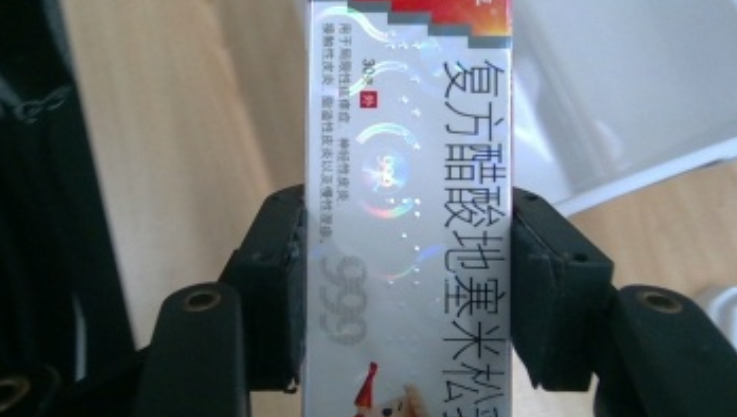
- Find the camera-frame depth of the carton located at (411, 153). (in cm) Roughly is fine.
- Roughly 9 cm.
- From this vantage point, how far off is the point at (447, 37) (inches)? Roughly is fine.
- Around 3 in.
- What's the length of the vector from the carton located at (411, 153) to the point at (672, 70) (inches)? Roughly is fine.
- ~9 in
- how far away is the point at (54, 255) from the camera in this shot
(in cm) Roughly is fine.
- Somewhere near 33 cm.
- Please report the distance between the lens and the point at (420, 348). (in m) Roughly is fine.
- Roughly 0.09 m from the viewpoint.
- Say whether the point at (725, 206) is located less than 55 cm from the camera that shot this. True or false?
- true
